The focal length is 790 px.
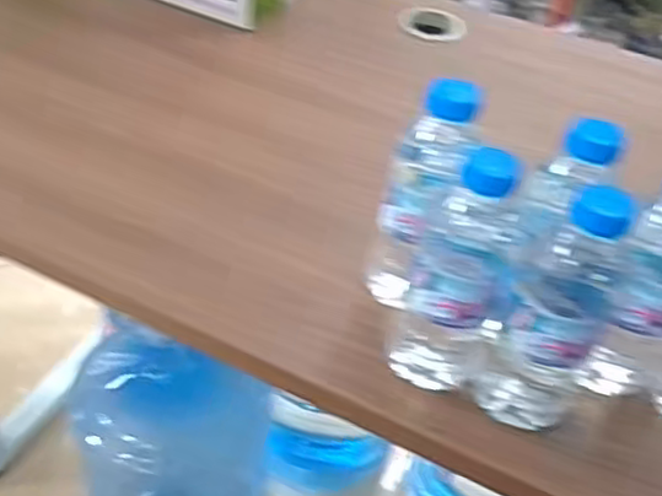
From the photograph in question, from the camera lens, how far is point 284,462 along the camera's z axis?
49.38 inches

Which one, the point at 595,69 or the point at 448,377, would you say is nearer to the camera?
the point at 448,377

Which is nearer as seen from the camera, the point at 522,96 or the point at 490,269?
the point at 490,269

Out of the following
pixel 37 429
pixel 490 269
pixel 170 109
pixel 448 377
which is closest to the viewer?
pixel 490 269

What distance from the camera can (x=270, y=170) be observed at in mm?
720

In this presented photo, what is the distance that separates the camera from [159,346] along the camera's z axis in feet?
3.265

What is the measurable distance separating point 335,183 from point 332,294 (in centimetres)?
10.5

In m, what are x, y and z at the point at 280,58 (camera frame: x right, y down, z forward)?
(-0.049, -0.174, 0.758)

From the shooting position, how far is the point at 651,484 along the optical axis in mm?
520

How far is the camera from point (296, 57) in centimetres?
77.3

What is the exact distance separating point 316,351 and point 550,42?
0.513 meters

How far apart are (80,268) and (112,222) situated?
46 mm

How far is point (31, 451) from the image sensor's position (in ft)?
4.083

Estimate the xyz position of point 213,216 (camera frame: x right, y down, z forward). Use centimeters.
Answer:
(-10.4, -2.6, 69.4)

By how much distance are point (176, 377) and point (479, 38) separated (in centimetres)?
54.6

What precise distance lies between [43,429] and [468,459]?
0.937m

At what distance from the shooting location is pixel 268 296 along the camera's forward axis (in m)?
0.732

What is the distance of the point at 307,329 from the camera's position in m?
0.569

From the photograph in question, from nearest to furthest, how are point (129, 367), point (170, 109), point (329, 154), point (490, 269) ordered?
1. point (490, 269)
2. point (170, 109)
3. point (329, 154)
4. point (129, 367)

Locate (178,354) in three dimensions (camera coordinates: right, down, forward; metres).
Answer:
(-0.199, 0.139, 1.010)

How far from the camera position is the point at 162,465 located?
101.6cm

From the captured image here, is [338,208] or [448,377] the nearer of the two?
[448,377]

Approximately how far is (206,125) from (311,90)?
0.114m
